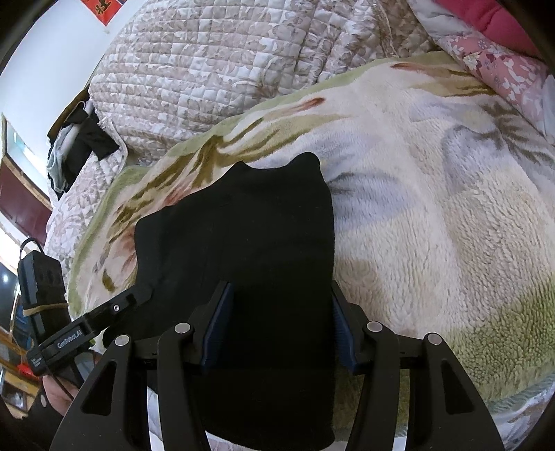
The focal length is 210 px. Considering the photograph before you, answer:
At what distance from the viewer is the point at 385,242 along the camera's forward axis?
0.389ft

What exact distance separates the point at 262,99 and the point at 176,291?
42.0cm

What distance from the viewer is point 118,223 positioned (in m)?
0.374

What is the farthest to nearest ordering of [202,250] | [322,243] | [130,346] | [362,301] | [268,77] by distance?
[268,77], [202,250], [322,243], [362,301], [130,346]

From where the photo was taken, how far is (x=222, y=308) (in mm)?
96

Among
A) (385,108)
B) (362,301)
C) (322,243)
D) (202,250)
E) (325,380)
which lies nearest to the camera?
(325,380)

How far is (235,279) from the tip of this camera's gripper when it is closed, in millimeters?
28

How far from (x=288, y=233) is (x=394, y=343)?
0.093 m

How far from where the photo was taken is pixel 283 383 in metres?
0.089

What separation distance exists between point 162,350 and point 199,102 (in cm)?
51.7

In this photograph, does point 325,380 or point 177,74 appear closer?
point 325,380

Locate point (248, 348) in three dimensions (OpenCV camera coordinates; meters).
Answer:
(-0.015, 0.064, 0.103)

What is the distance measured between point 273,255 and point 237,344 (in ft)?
0.191

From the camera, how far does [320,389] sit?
84 mm

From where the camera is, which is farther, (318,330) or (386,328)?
(318,330)

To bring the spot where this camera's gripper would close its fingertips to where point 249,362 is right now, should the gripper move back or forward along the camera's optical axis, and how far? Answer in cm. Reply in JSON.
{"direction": "back", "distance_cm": 3.0}

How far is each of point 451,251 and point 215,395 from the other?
15.8 centimetres

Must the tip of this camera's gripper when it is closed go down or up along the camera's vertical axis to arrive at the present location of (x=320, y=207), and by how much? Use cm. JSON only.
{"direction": "up", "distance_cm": 5.3}

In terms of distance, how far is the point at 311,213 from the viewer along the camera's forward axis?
14.3 cm

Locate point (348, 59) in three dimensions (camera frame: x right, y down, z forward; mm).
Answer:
(144, -342, 300)

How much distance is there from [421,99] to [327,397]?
257 mm

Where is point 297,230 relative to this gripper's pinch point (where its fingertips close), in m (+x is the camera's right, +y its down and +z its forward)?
(0.013, -0.037, 0.008)

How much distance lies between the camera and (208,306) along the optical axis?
94 millimetres

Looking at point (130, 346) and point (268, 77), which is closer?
point (130, 346)

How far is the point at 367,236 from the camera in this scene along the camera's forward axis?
0.415 feet

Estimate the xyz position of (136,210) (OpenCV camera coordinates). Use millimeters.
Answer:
(-291, -46, 376)

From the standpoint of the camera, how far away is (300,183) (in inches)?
6.36
